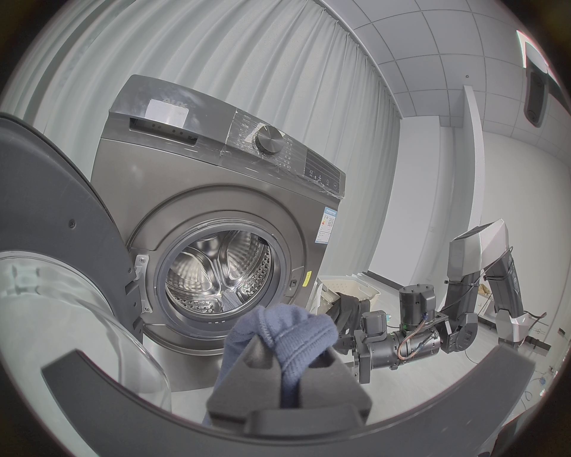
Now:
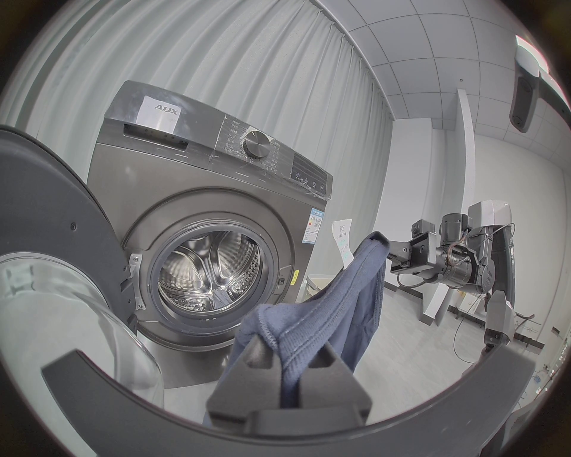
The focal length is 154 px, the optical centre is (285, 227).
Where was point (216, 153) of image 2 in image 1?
[228, 148]
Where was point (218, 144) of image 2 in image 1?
[229, 138]
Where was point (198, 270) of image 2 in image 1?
[207, 271]
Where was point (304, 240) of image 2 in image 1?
[317, 240]
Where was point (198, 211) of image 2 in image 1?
[208, 209]
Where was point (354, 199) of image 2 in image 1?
[363, 198]
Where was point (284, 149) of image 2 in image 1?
[297, 145]
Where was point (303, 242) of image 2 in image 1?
[316, 242]
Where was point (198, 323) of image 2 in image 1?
[207, 326]
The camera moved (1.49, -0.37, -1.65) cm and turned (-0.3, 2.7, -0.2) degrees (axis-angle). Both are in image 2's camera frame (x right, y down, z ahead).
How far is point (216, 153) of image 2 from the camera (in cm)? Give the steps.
In image 1: (228, 148)
Lens distortion: too large to triangulate
Depth by eye ≈ 26.2 cm
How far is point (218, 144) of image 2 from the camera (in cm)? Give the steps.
In image 1: (229, 138)
Lens distortion: too large to triangulate
Depth by eye ≈ 25.5 cm
